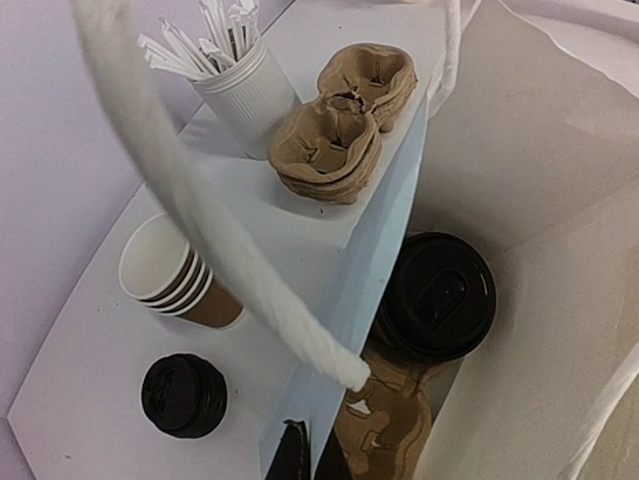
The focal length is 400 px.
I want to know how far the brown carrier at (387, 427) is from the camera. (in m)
0.288 meters

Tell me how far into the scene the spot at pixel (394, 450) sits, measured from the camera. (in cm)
27.7 centimeters

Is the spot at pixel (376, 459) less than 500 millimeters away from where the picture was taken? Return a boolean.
true

